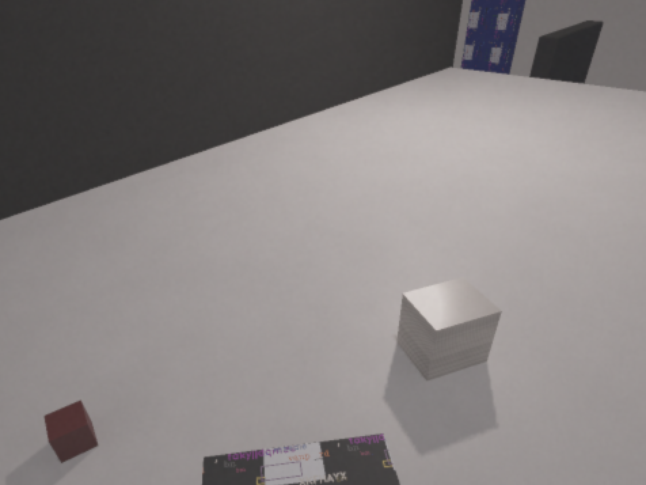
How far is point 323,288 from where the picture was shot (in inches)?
15.33

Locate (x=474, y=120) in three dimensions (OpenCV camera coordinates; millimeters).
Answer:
(256, -206, 788)

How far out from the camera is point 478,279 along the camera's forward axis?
400 millimetres

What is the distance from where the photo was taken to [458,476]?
0.243m

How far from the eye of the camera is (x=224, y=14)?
0.640m

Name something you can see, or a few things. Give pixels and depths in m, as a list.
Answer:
- block (69, 431): 0.241 m

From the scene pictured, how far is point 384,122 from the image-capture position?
0.787 m

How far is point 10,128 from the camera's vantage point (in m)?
0.486

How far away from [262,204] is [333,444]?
36.9cm

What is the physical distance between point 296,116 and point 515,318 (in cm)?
57.4

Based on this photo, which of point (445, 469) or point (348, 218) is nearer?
point (445, 469)

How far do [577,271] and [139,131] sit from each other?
54.1cm

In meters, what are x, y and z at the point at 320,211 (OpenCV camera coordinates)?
(-0.003, -0.035, 0.514)

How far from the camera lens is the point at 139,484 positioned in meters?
0.236

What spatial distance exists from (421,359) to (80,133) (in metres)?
0.488

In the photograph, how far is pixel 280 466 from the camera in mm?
187
